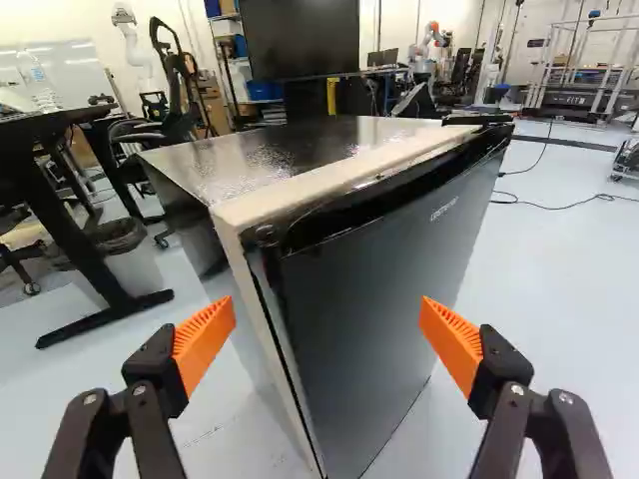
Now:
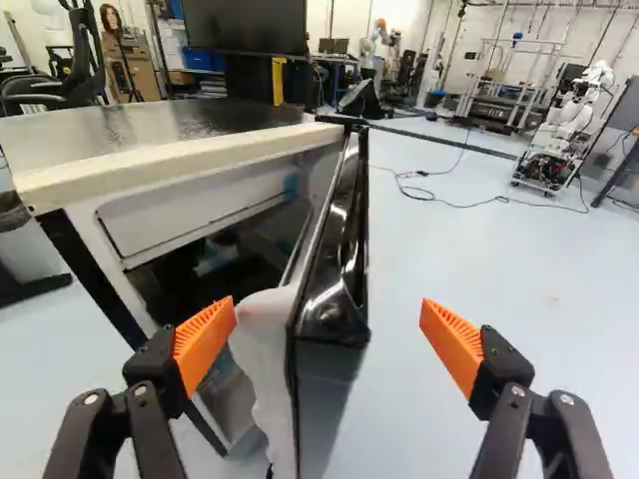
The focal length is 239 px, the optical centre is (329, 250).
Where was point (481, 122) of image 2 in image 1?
[558, 112]
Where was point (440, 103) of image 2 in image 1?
[505, 97]
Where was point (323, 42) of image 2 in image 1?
[372, 56]
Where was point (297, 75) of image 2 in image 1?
[350, 91]
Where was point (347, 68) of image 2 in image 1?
[398, 76]
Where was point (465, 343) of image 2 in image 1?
on the gripper
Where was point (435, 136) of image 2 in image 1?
hidden
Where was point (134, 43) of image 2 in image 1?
[206, 84]
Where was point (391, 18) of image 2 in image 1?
[442, 19]
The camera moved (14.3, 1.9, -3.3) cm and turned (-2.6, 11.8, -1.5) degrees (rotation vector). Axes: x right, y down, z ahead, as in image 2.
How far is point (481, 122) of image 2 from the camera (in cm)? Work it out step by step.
Same point in image 1: (558, 112)
Lens distortion: too large to triangulate
Estimated depth ≈ 490.9 cm
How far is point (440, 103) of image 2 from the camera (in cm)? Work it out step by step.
Same point in image 1: (505, 97)
Lens distortion: small
With the camera's turn undone = (505, 97) rotated by (2.6, -11.8, 1.5) degrees = (445, 104)
Parallax in x = 445 − 440 = 5 px, too small to triangulate
Estimated depth ≈ 670.1 cm
